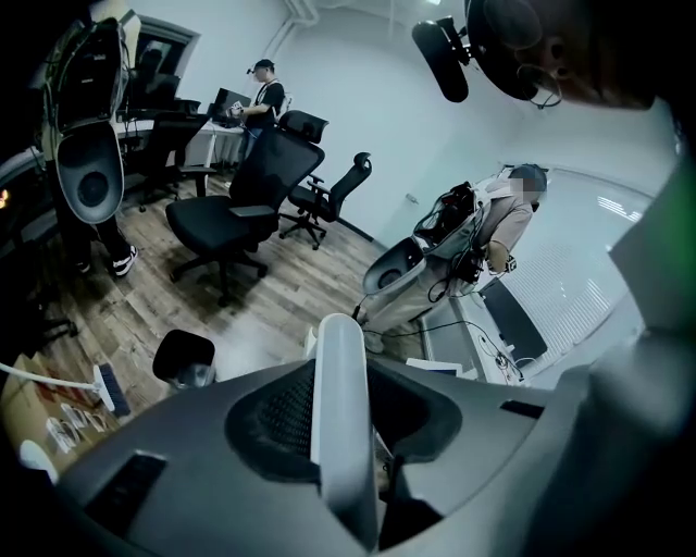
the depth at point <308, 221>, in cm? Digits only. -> 185.3
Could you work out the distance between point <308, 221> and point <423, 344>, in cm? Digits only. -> 195.0
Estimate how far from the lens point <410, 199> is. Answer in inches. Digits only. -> 91.5
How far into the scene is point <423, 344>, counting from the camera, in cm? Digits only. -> 169.2
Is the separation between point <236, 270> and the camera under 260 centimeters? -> Yes.
